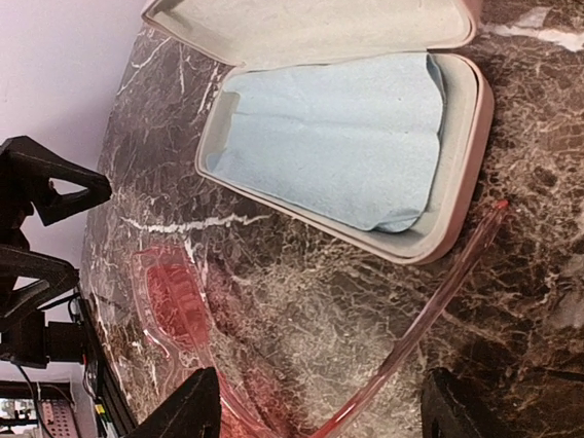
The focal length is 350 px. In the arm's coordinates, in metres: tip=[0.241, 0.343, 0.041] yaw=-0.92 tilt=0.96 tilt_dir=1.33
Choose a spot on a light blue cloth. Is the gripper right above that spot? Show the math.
Light blue cloth: pixel (336, 141)
Where the gripper would land: (380, 370)
Error right in the image ≈ -0.014 m
Error up in the image ≈ 0.090 m
Image right, in the arm's axes = (cos(yaw), sin(yaw)) = (cos(-0.92), sin(-0.92)) = (0.606, -0.796)
Image up, in the arm's axes = (-sin(yaw), cos(yaw)) = (0.796, 0.606)
Move = error right × image right + error up × image up = -0.014 × (0.606, -0.796) + 0.090 × (0.796, 0.606) = (0.063, 0.066) m
Target = tip + move = (0.241, 0.343) + (0.063, 0.066) = (0.304, 0.409) m
Distance to move = √(0.063² + 0.066²) = 0.091 m
Lined up (within 0.02 m)? 0.091 ≥ 0.02, so no
